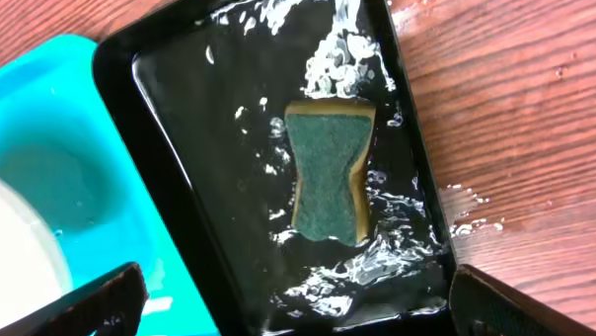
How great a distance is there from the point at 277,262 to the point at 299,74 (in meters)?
0.151

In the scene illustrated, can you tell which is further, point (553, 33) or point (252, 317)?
point (252, 317)

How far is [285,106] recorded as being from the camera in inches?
8.72

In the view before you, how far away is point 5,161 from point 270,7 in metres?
0.303

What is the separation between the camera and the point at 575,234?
20.8 cm

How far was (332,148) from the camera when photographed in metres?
0.195

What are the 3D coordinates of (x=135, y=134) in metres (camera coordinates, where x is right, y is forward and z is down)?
(-0.116, 0.227, -0.024)

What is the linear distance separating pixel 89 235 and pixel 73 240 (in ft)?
0.077

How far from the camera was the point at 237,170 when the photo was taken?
9.70 inches

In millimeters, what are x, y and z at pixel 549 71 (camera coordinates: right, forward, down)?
(144, 182, -55)

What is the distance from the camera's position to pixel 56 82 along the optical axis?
260 millimetres

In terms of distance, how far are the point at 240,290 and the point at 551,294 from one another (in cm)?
23.7

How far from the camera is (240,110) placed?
22.9 centimetres

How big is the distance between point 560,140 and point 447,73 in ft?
0.259

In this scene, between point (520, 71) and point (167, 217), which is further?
point (167, 217)

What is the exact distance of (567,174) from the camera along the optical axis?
19.7 cm

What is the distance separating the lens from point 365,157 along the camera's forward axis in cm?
19.9

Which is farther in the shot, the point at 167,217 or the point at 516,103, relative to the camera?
the point at 167,217

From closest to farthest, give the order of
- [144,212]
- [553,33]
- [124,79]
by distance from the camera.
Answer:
1. [553,33]
2. [124,79]
3. [144,212]

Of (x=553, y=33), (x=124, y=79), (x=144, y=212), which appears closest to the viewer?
(x=553, y=33)

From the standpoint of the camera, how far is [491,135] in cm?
20.0

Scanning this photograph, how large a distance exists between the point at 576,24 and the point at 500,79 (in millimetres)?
43

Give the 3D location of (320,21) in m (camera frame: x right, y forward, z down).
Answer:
(0.014, 0.198, -0.091)
